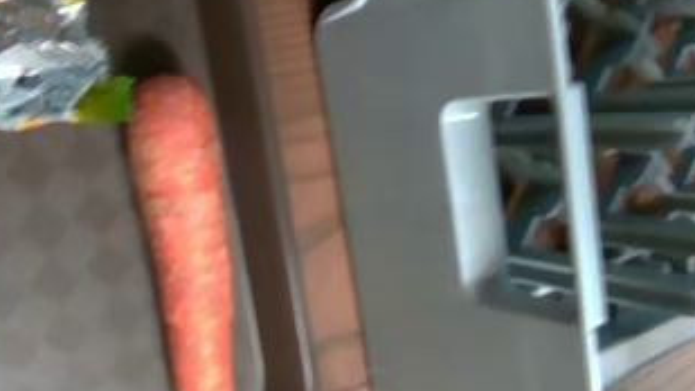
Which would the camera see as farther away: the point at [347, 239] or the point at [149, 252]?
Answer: point at [347, 239]
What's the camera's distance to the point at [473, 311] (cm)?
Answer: 23.7
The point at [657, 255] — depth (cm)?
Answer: 33.7
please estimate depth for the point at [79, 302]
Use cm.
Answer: 22.2
